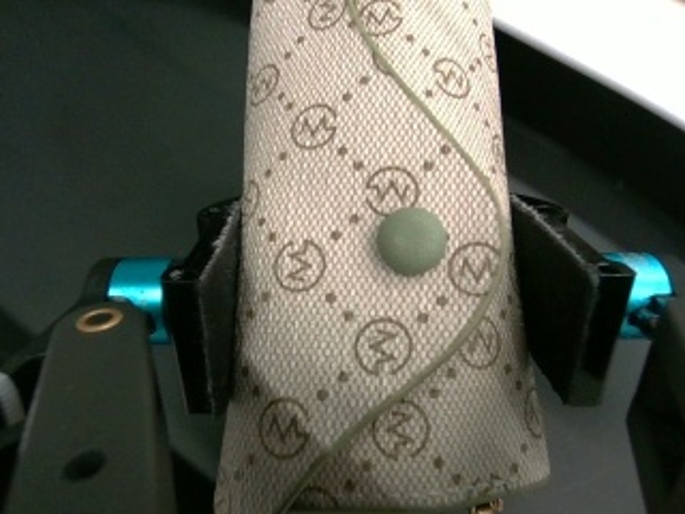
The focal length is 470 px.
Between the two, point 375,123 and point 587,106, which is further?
point 587,106

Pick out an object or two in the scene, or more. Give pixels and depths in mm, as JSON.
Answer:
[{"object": "beige patterned fabric pouch", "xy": [384, 279], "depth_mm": 77}]

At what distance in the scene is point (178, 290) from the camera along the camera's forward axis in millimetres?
69

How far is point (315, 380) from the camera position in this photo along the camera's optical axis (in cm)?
7.4

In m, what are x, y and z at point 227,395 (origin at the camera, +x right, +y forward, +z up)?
(-0.020, 0.081, -0.024)

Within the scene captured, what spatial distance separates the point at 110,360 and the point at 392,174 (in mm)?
52

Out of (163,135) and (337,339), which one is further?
(163,135)

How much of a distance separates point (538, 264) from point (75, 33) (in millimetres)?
163

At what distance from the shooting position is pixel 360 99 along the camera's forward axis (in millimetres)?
85

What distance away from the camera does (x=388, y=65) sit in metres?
0.086

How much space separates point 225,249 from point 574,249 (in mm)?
58

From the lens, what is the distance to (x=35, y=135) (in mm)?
139

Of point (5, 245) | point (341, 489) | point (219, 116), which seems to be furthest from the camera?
point (219, 116)

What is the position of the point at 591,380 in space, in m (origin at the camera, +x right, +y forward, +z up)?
(0.042, 0.078, -0.021)

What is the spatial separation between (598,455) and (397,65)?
0.339 ft

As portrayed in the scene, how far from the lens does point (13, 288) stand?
12.1 centimetres

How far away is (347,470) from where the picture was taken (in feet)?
0.231

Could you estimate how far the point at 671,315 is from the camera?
6.7cm
